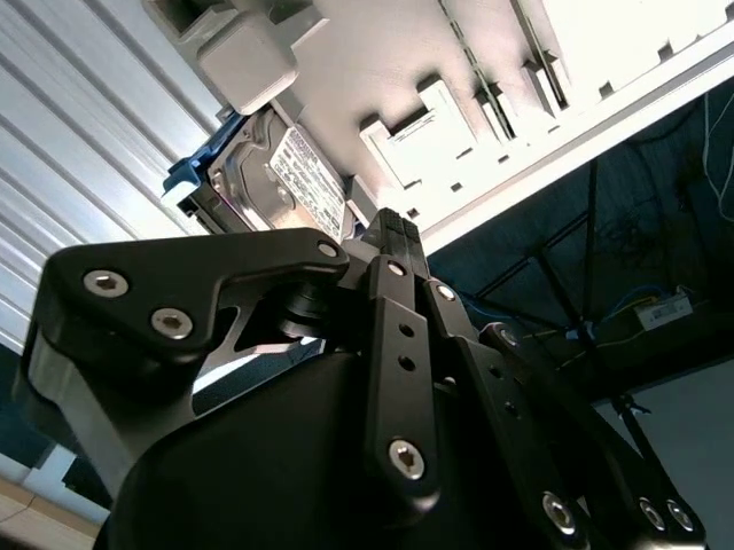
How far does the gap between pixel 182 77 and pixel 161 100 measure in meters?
0.02

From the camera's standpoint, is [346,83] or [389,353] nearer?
[389,353]

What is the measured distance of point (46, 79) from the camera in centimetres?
30.9

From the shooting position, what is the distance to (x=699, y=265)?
134.8cm

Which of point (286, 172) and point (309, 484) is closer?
point (309, 484)

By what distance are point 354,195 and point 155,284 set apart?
0.25 meters

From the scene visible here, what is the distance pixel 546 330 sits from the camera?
4.869ft

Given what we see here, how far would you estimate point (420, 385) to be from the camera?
8.1 centimetres

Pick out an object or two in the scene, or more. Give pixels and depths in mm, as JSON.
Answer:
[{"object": "disk", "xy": [293, 172], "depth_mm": 255}]

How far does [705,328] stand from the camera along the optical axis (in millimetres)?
1481

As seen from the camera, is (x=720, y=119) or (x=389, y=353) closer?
(x=389, y=353)

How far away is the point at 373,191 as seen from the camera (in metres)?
0.34

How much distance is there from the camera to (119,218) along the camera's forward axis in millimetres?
369

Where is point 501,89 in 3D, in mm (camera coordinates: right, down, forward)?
(91, -122, 301)

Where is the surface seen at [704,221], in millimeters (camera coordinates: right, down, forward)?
(960, -143, 1270)

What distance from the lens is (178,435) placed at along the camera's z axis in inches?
2.41

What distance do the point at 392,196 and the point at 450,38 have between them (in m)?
0.11

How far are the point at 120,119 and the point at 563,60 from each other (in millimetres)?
307
